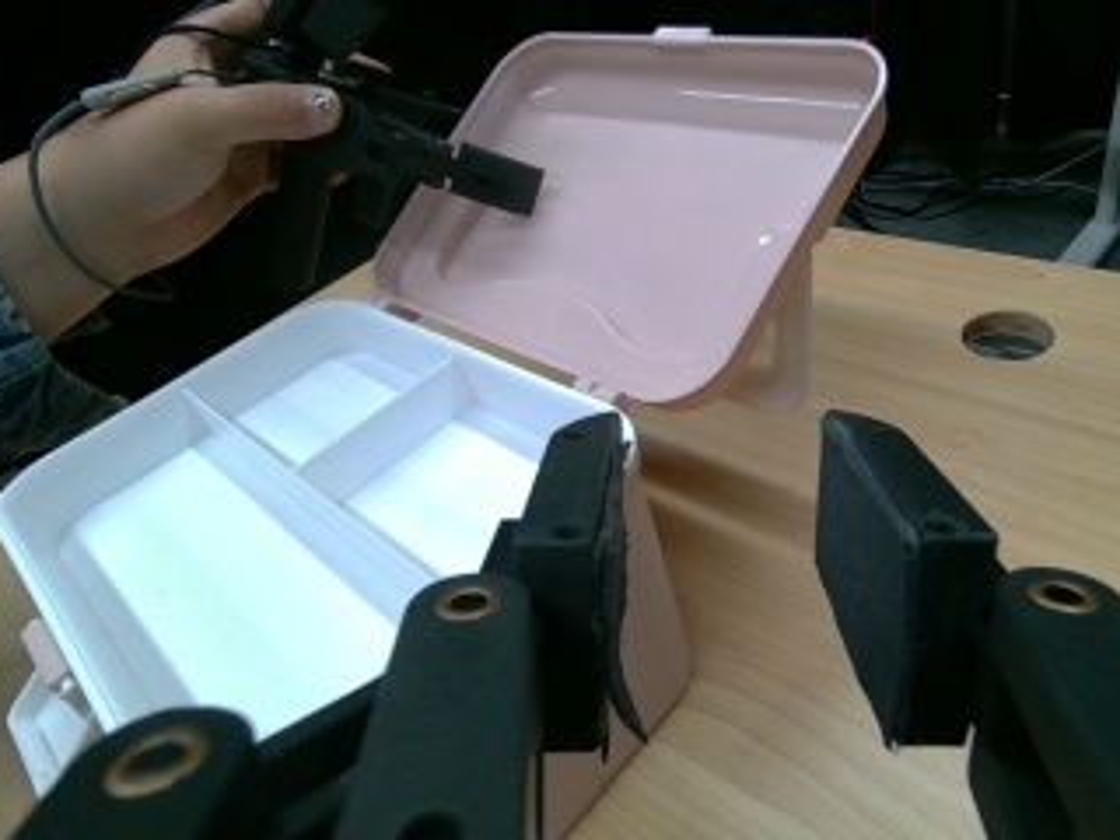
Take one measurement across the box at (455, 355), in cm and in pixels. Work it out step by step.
Actual size ≈ 33.7 cm
Edges: (46, 621), (883, 78)
Apparent size = √((883 - 46)² + (621 - 78)²) = 998 px
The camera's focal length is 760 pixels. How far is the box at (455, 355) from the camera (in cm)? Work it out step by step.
Distance = focal length × actual size / apparent size = 760 × 33.7 / 998 = 25.7 cm
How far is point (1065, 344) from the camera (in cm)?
42.3
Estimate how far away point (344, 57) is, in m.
0.33
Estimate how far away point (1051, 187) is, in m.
1.84
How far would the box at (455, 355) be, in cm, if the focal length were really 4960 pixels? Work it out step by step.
Distance = focal length × actual size / apparent size = 4960 × 33.7 / 998 = 167.5 cm
